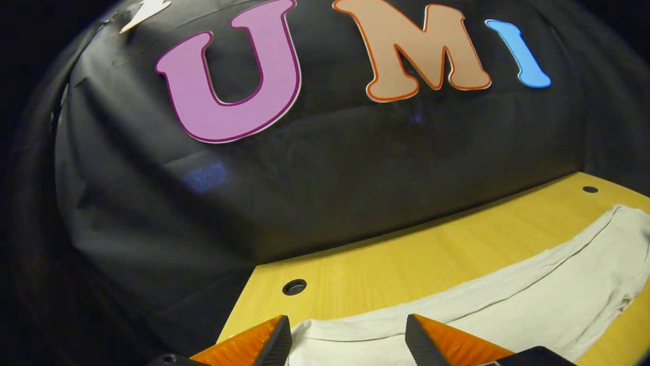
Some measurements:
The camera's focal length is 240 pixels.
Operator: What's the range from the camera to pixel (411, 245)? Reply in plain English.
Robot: Looks like 44.7 cm.
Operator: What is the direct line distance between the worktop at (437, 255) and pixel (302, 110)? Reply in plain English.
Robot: Somewhere around 39.0 cm.
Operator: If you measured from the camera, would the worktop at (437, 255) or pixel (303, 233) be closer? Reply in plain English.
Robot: It looks like the worktop at (437, 255) is nearer.
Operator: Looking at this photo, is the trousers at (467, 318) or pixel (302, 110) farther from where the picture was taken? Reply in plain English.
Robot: Pixel (302, 110) is further.
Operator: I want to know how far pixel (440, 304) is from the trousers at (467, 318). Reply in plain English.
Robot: Around 4.9 cm, point to point.
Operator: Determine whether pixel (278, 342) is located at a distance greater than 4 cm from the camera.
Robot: Yes.
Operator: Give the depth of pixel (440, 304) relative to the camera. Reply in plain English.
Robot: It's roughly 24.6 cm from the lens.
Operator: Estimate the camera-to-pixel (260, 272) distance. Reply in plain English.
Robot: It's roughly 52.0 cm from the lens.
